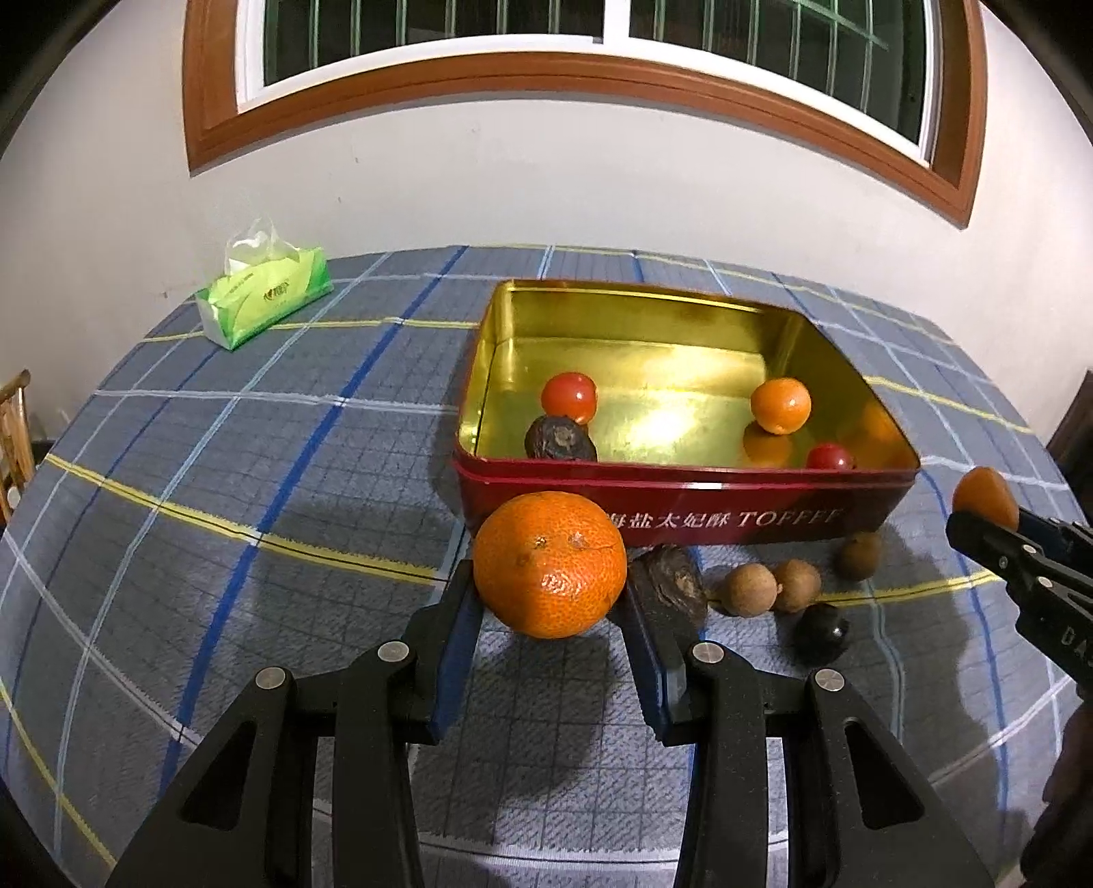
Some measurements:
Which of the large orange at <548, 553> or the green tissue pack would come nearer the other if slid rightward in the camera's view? the green tissue pack
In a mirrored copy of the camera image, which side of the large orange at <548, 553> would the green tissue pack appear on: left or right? right
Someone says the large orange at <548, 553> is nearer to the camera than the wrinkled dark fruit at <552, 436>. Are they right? yes
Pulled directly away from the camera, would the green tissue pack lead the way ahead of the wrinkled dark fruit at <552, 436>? yes
